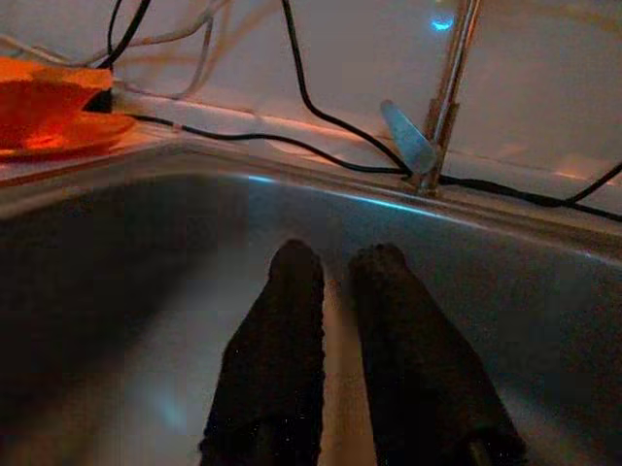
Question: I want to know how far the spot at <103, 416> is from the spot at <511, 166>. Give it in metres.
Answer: 0.454m.

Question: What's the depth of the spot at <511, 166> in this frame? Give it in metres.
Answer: 0.424m.

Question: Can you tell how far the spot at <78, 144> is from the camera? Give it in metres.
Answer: 0.352m.

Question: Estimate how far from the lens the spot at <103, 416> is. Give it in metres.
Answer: 0.311m.

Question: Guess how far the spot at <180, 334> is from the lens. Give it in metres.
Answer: 0.394m.

